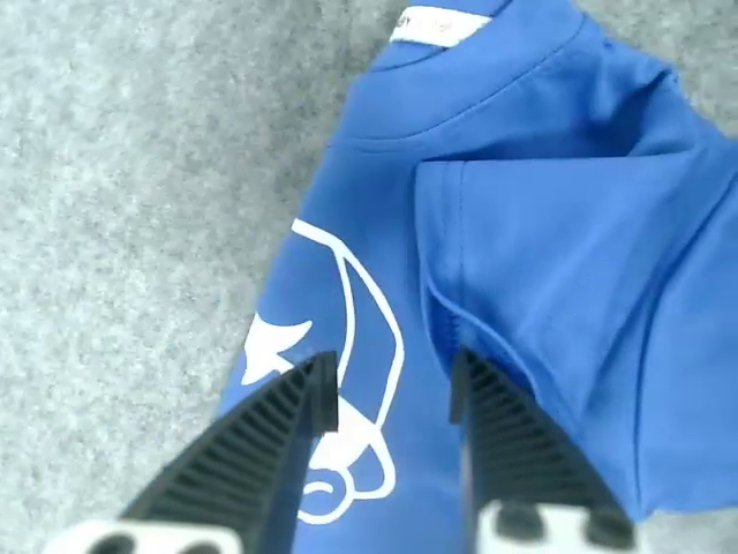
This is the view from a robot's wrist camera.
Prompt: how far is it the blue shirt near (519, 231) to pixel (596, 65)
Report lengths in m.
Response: approximately 0.055m

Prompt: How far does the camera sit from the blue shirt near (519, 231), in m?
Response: approximately 0.163m

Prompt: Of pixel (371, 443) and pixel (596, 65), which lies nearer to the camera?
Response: pixel (596, 65)

